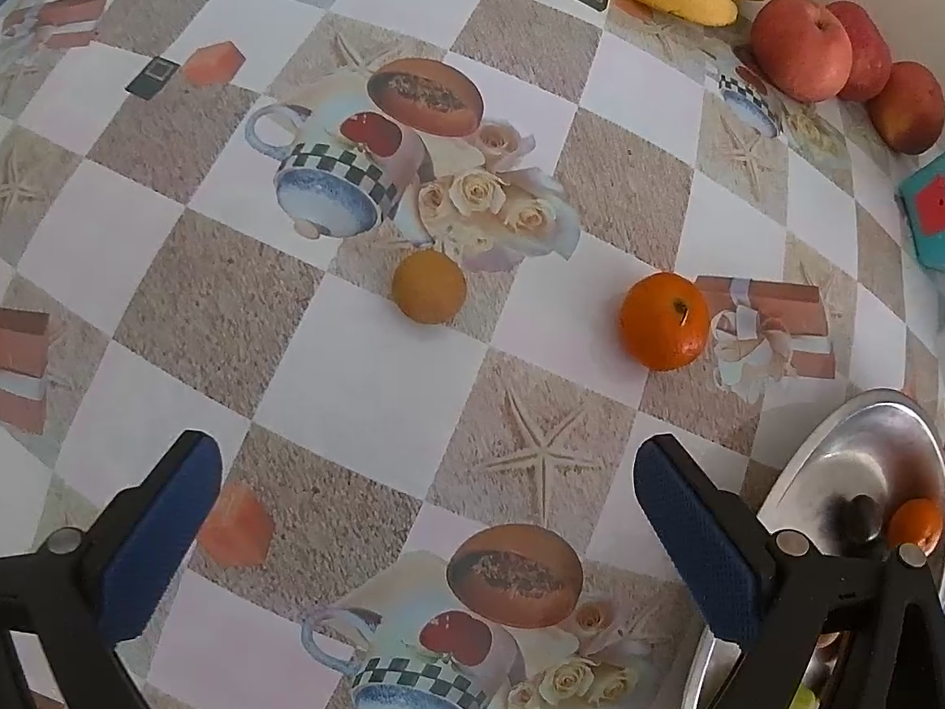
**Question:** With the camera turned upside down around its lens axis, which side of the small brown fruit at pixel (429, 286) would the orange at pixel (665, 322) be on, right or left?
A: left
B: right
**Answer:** A

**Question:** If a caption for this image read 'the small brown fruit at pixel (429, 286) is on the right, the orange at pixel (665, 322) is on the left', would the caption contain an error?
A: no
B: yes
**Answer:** B

